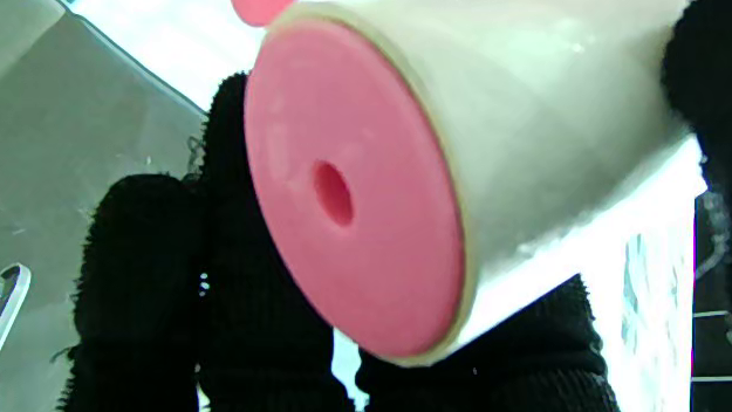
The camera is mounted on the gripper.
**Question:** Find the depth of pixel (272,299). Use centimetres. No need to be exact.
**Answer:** 10

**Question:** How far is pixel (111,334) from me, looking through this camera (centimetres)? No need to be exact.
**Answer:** 10

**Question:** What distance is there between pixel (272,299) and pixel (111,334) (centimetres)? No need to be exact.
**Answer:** 2

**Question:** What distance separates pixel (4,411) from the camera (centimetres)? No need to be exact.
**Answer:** 43

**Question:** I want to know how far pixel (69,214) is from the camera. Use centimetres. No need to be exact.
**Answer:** 48

